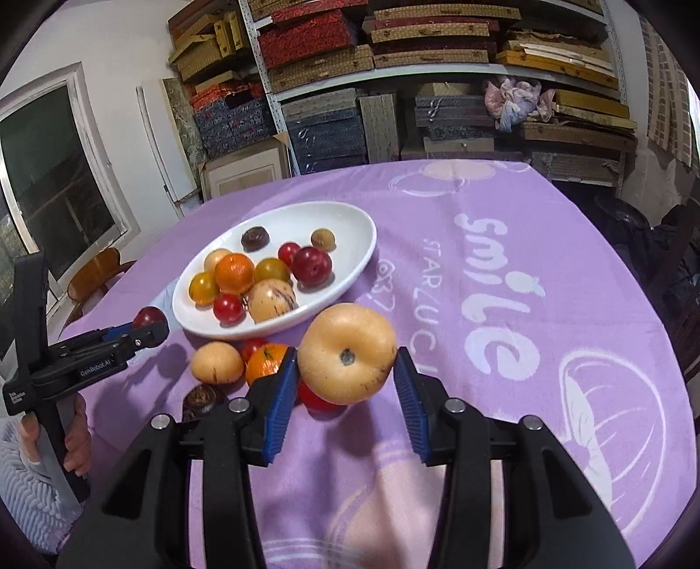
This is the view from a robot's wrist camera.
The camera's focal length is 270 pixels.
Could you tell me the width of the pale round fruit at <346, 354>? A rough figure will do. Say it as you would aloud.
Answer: Forty-two millimetres
